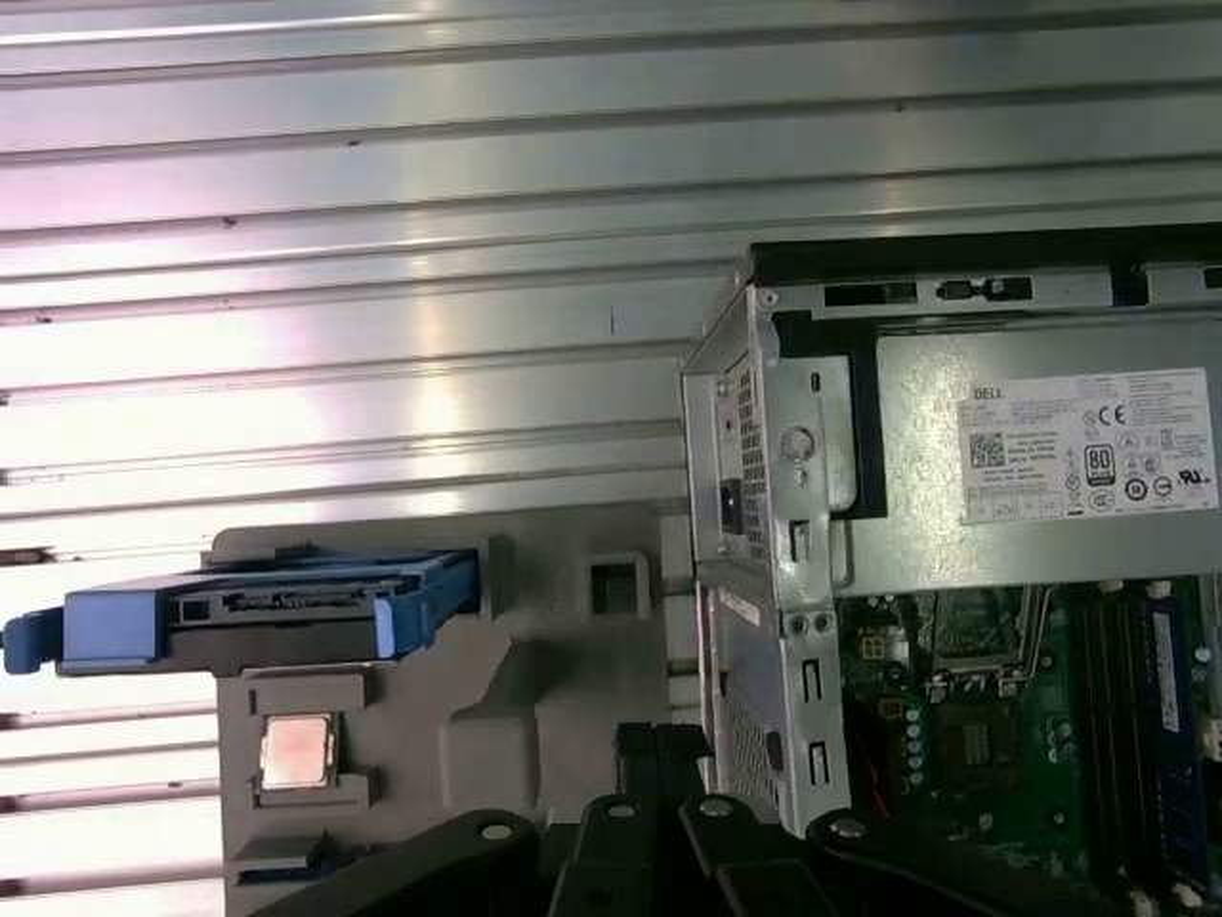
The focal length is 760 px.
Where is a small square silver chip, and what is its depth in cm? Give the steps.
Position in the image: (298, 744)
Edges: (297, 715), (297, 788)
Size in the image = 788 − 715 = 73 px
Physical size ≈ 3.3 cm
Distance from the camera = focal length × physical size / size in the image = 760 × 3.3 / 73 = 34.4 cm
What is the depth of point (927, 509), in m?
0.221
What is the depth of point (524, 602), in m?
0.371
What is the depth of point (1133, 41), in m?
0.397
